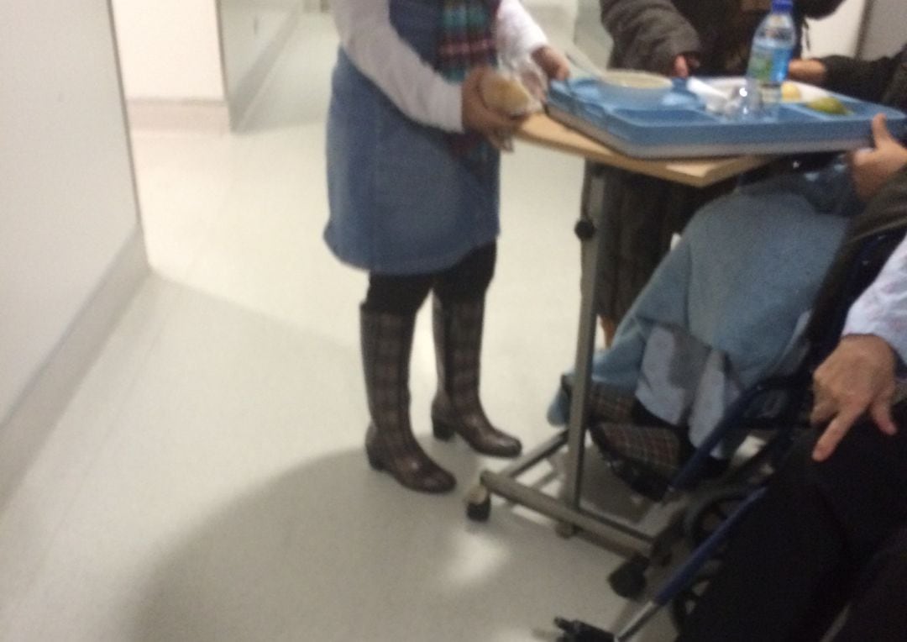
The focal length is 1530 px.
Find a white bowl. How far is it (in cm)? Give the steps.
Position in the image: (636, 86)
Opposite edges: (599, 79), (670, 90)
Apparent size = sqrt((670 - 599)**2 + (90 - 79)**2) = 72 px
True size ~ 13.2 cm
Depth = focal length * true size / apparent size = 1530 * 13.2 / 72 = 280.5 cm
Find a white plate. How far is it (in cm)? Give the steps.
Position in the image: (738, 82)
Opposite edges: (700, 79), (827, 93)
Apparent size = sqrt((827 - 700)**2 + (93 - 79)**2) = 128 px
True size ~ 24.6 cm
Depth = focal length * true size / apparent size = 1530 * 24.6 / 128 = 294.0 cm
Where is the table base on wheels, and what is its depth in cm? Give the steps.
Position in the image: (583, 372)
Opposite edges: (612, 586), (623, 155)
Apparent size = sqrt((623 - 612)**2 + (586 - 155)**2) = 431 px
True size ~ 85.8 cm
Depth = focal length * true size / apparent size = 1530 * 85.8 / 431 = 304.6 cm
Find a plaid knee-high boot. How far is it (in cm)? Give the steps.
Position in the image: (395, 405)
Opposite edges: (374, 313), (412, 488)
Apparent size = sqrt((412 - 374)**2 + (488 - 313)**2) = 179 px
True size ~ 38.4 cm
Depth = focal length * true size / apparent size = 1530 * 38.4 / 179 = 328.2 cm
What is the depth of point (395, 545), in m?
3.153
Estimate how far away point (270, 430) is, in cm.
351.5
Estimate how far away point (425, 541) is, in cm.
316.4
